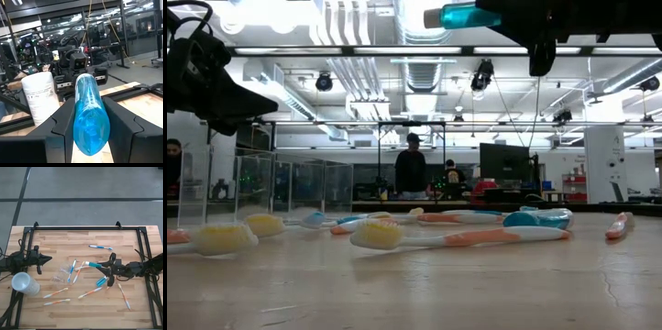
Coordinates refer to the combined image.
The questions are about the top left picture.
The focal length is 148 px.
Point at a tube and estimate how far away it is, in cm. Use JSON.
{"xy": [88, 115], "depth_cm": 7.8}
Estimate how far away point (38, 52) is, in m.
2.114
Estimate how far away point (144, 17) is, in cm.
475.9
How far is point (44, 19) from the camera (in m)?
4.296
